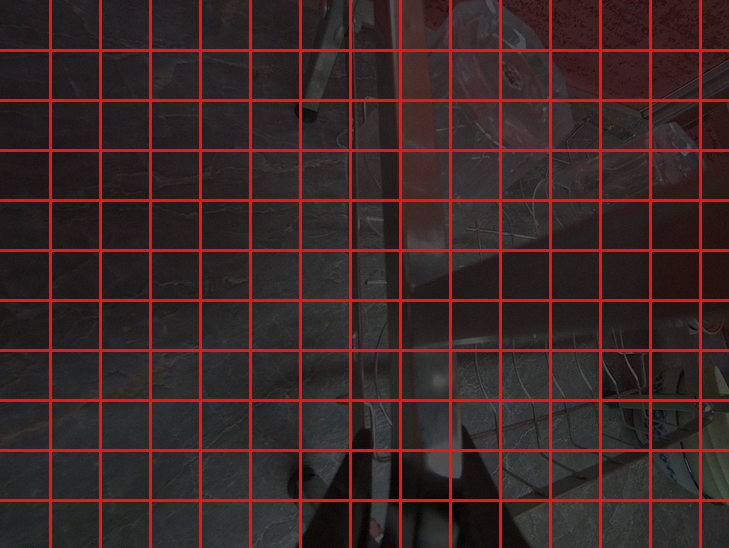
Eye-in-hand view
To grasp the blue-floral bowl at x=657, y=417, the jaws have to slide right.
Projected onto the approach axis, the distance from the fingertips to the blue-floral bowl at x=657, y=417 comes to 6.0 inches.
